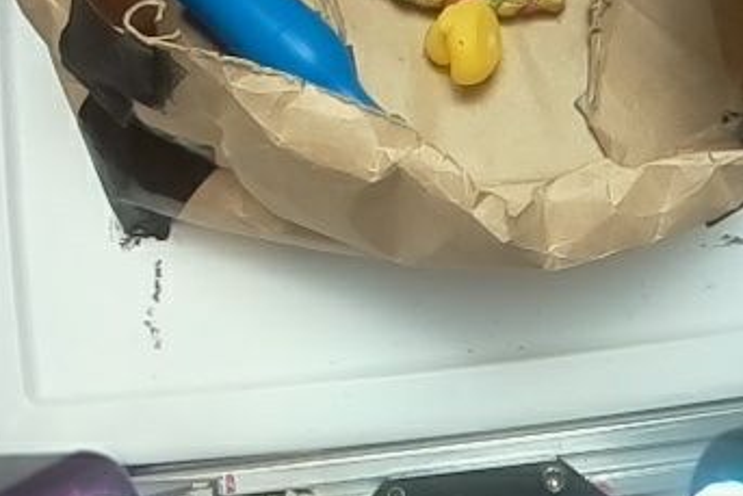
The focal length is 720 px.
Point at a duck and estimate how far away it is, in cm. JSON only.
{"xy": [464, 42], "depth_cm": 28.4}
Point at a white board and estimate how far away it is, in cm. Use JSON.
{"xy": [455, 321], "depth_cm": 30.2}
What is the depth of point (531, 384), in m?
0.301
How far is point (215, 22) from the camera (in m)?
0.276
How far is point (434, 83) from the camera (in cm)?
29.9
